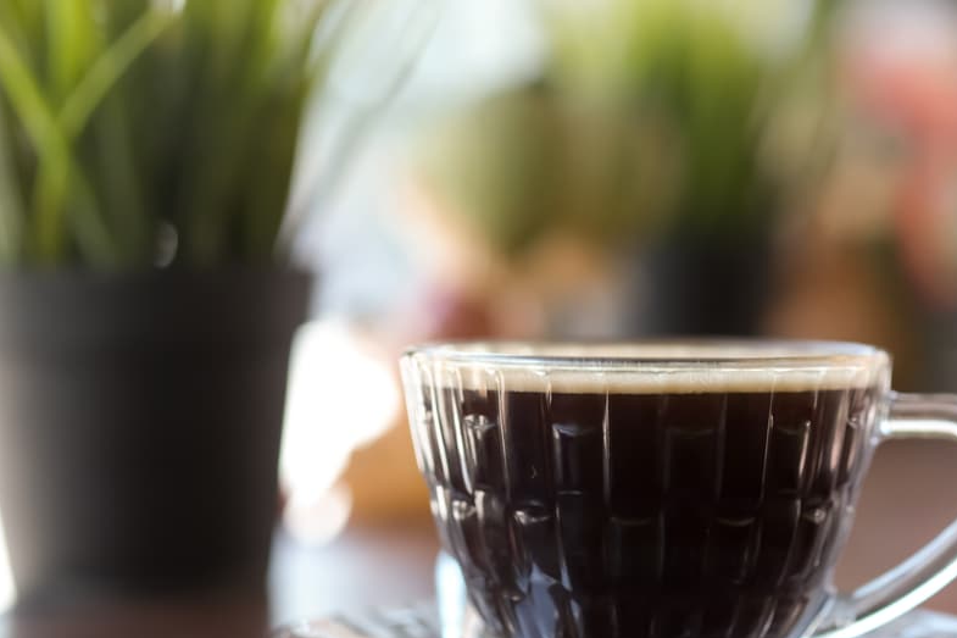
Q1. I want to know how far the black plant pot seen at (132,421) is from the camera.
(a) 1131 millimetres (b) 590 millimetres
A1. (b) 590 millimetres

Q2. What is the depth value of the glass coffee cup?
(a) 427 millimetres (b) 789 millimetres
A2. (a) 427 millimetres

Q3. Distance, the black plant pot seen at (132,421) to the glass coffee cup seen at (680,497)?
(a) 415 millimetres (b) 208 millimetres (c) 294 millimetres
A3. (b) 208 millimetres

